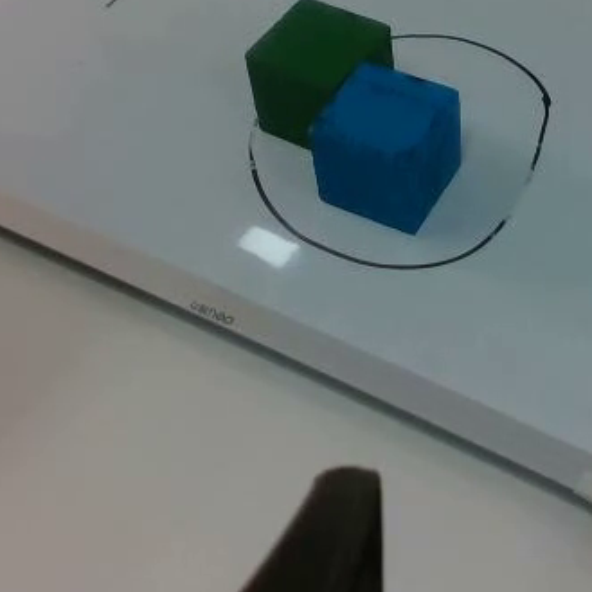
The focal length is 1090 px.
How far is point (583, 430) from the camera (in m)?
0.429
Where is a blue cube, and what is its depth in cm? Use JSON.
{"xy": [387, 135], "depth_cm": 46.3}
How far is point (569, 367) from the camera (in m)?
0.448
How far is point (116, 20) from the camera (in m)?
0.610
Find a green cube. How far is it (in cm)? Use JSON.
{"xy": [299, 63], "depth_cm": 49.8}
